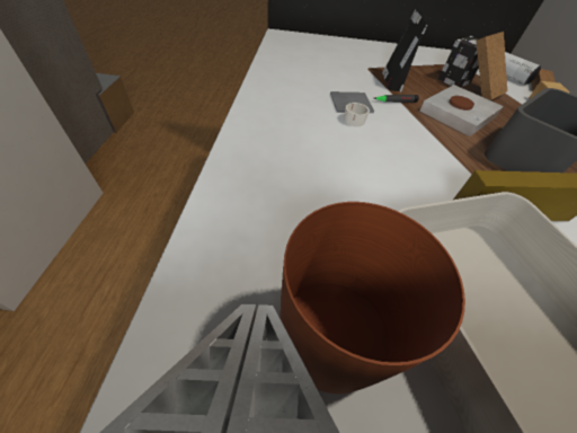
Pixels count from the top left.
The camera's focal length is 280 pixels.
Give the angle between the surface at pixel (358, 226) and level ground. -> Approx. 89°.
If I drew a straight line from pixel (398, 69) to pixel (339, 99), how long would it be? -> Approx. 18 centimetres.
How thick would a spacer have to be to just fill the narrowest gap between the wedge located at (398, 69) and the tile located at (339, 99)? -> Approx. 8 centimetres.
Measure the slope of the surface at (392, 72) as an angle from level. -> Approx. 79°.
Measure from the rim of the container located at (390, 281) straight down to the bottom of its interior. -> Approx. 15 centimetres.
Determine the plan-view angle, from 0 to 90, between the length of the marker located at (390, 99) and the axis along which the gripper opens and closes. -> Approx. 8°.
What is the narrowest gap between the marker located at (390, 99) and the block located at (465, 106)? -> Approx. 2 centimetres.
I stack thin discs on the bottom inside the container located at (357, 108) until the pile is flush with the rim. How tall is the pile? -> Approx. 2 centimetres.
